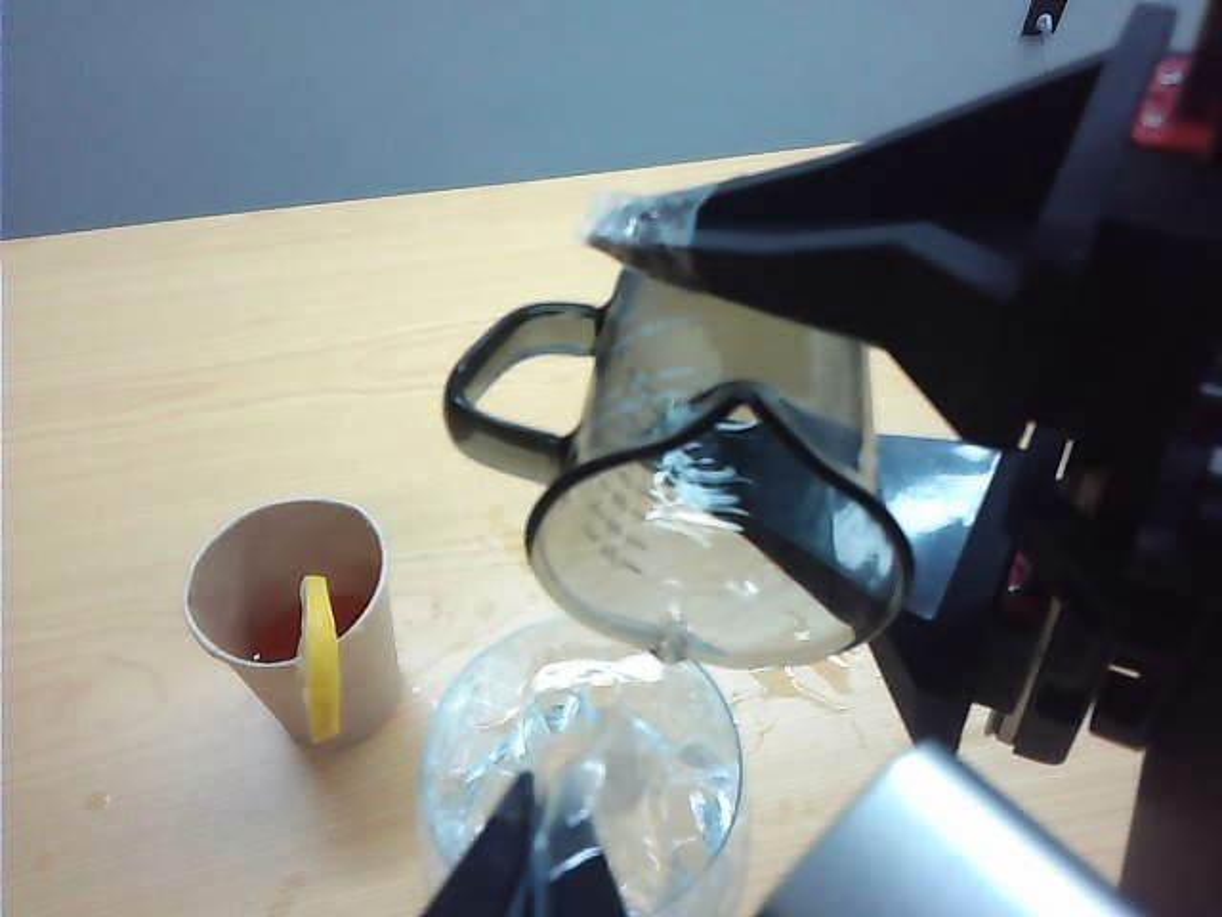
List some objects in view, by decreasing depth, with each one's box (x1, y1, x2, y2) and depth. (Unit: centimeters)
- white paper cup: [185, 499, 401, 745]; 35.7 cm
- lemon slice: [298, 575, 342, 743]; 27.6 cm

